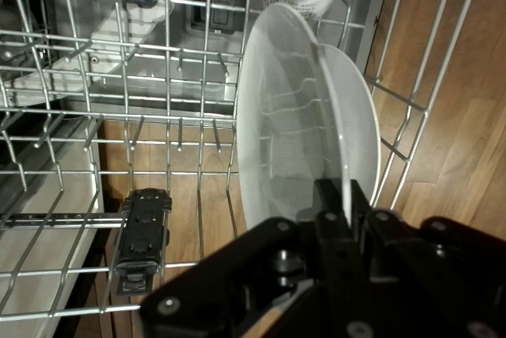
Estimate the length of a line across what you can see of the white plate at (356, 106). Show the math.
Actual size ~ 13.0 cm
Edges: (342, 52), (374, 196)
Apparent size = sqrt((374 - 342)**2 + (196 - 52)**2) = 148 px
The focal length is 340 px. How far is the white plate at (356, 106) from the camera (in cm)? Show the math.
Distance = focal length * actual size / apparent size = 340 * 13.0 / 148 = 29.9 cm
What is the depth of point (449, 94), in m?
1.225
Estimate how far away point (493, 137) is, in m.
1.343
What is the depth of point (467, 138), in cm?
132.2
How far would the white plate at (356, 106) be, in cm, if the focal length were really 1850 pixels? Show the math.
Distance = focal length * actual size / apparent size = 1850 * 13.0 / 148 = 162.5 cm
